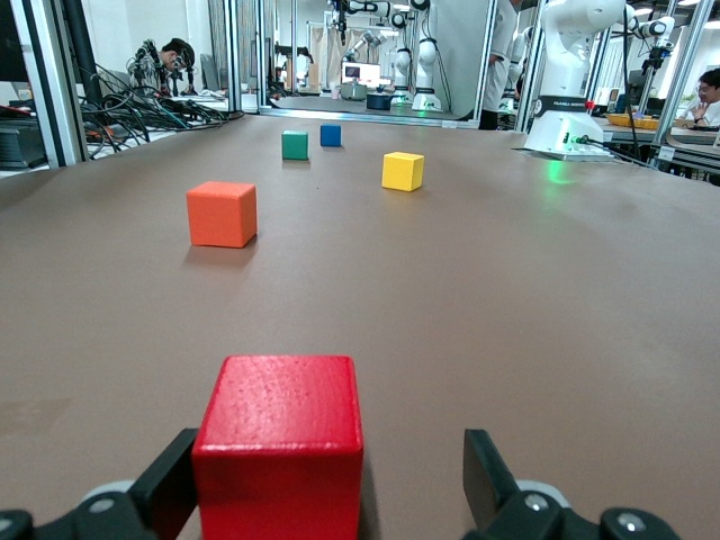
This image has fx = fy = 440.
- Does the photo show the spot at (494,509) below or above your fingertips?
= Below.
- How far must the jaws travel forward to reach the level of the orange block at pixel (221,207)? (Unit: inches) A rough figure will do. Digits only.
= 9
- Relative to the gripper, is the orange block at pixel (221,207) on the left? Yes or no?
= Yes.
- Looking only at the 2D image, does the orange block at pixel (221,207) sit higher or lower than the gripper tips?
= Higher.
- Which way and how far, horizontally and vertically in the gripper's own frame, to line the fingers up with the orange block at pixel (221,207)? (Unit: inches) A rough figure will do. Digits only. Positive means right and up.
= (-5, 4)
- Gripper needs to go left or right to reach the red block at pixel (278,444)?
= left
